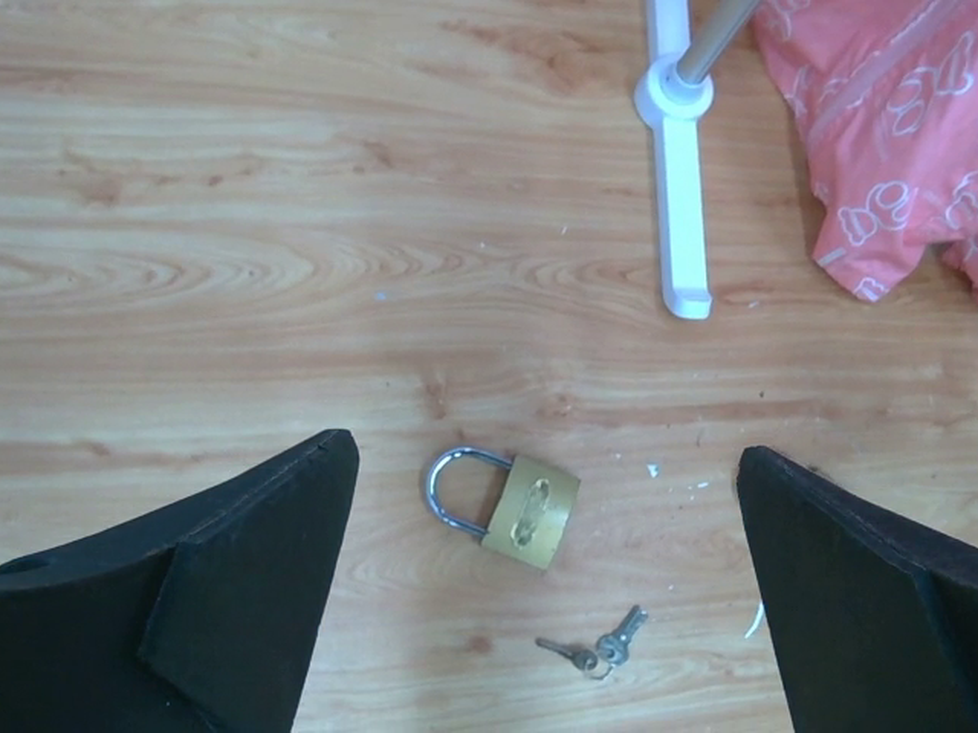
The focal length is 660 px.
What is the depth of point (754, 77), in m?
0.568
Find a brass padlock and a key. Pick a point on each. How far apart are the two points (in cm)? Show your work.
Brass padlock: pixel (538, 495), depth ≈ 45.3 cm
Key: pixel (610, 645), depth ≈ 46.0 cm
Offset across the image ≈ 11.8 cm
Depth offset = 46.0 - 45.3 = 0.7 cm
Total distance = √(offset across the image² + depth offset²) = √(11.8² + 0.7²) = 11.8 cm
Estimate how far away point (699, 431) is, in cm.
50.5
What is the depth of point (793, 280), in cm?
54.7
